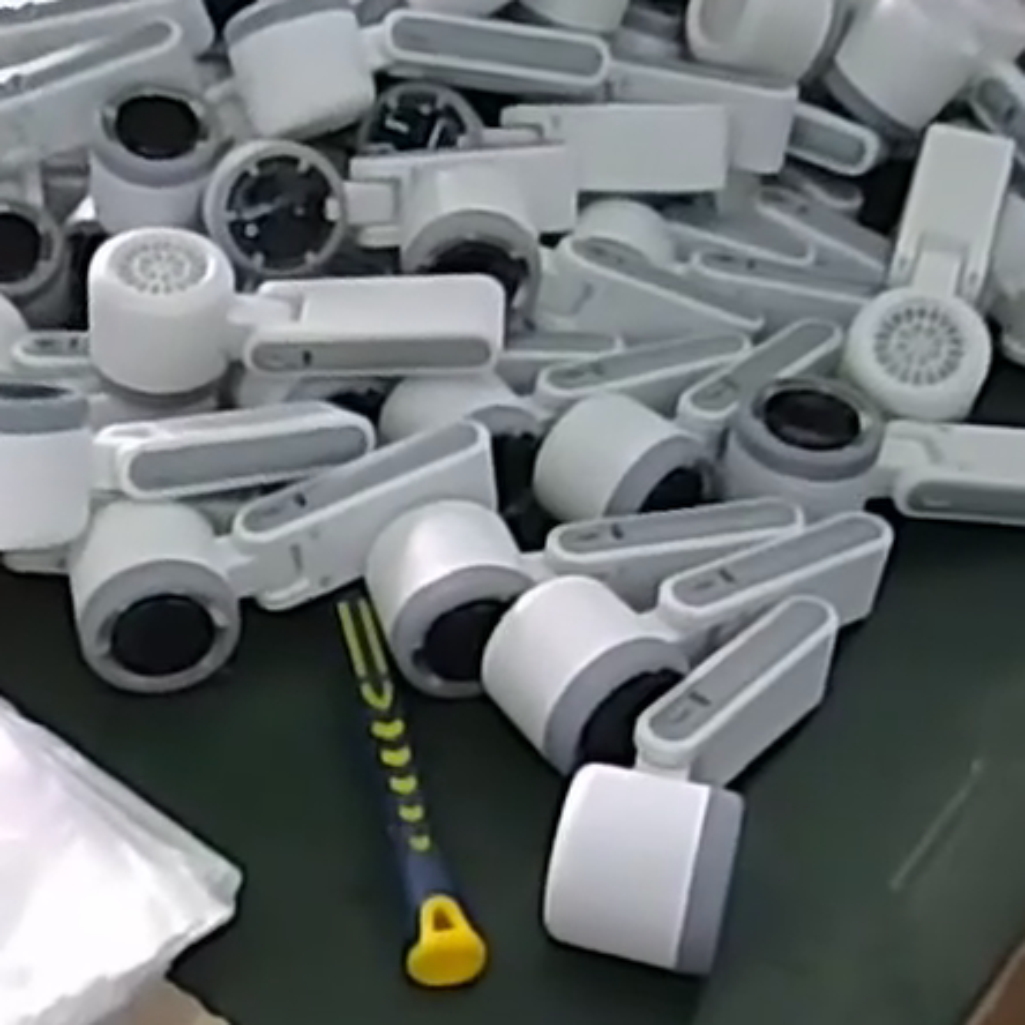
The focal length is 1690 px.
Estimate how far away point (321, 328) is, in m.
0.668
